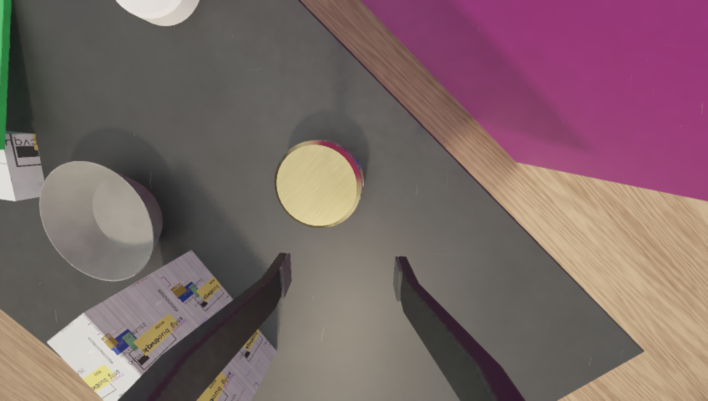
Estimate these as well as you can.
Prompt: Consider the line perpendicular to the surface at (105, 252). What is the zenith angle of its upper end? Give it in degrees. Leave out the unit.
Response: 58

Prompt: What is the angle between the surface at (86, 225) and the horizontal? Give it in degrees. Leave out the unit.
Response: 58

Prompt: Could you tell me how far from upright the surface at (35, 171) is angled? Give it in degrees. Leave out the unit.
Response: 0

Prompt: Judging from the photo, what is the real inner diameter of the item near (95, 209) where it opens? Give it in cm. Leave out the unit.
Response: 13.4

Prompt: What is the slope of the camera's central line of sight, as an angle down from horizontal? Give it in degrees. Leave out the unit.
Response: 75

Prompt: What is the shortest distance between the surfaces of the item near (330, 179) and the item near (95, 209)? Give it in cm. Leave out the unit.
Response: 13.9

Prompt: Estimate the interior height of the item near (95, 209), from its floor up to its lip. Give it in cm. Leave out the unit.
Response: 3.5

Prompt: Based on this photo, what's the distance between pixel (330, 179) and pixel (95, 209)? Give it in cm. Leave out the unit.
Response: 30.6

